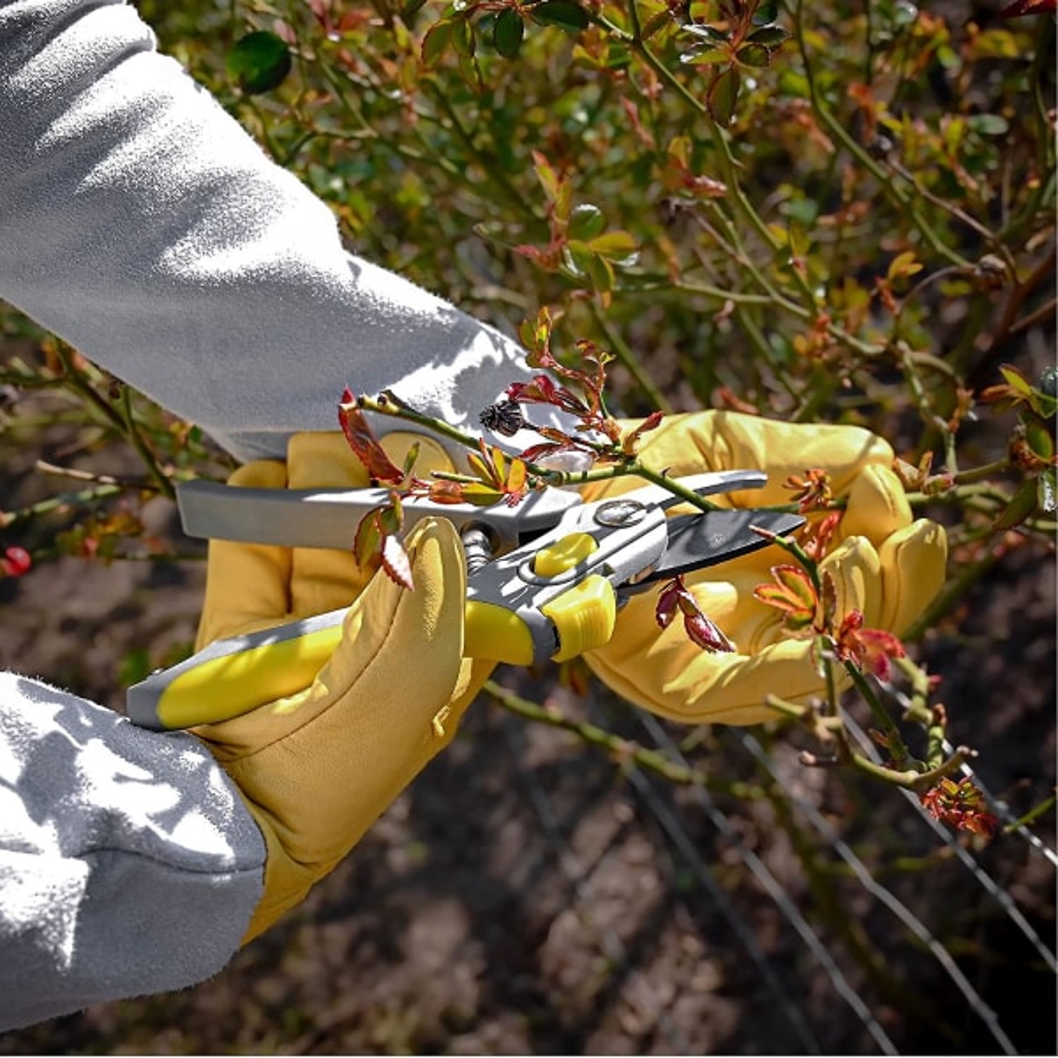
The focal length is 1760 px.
the pruning shears at (508,575) length (inches):
8.3
the yellow shear handle at (321,635) z-depth (inches):
20.4
the yellow shear handle at (321,635) length estimate (inches):
5.6
the metal blade at (713,540) physical width (inches):
0.6
the metal blade at (713,540) long side (inches):
2.4
the leather gardening glove at (355,692) distance from viewpoint (inches):
19.5
the pruning shears at (508,575) z distance from camera (inches):
21.1
depth to the metal blade at (713,540) (inches):
22.1
